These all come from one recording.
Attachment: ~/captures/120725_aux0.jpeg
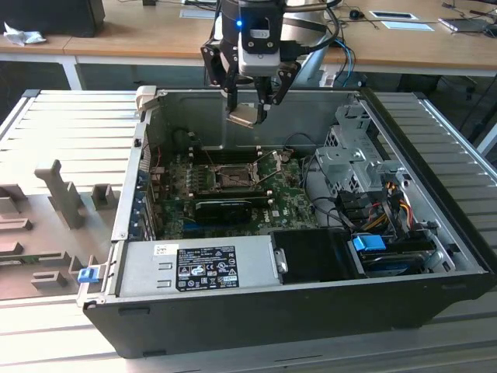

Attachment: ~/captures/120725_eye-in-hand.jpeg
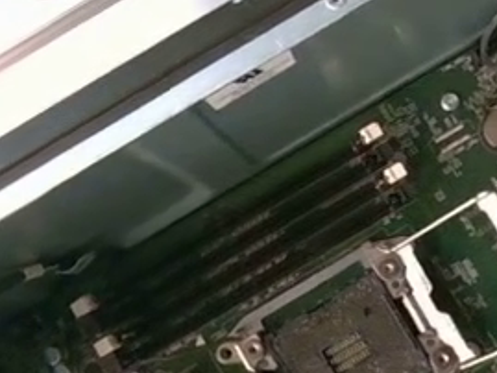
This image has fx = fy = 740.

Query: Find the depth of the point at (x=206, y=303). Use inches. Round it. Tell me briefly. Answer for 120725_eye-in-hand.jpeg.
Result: Maybe 13 inches.
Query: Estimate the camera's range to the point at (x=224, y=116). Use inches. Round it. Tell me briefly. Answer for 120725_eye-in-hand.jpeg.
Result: The depth is 10 inches.
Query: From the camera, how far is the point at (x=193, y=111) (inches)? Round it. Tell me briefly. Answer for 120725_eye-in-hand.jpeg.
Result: The point at (x=193, y=111) sits about 9 inches away.
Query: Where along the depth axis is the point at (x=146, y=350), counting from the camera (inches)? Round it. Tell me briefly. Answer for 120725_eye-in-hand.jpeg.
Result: Roughly 13 inches.
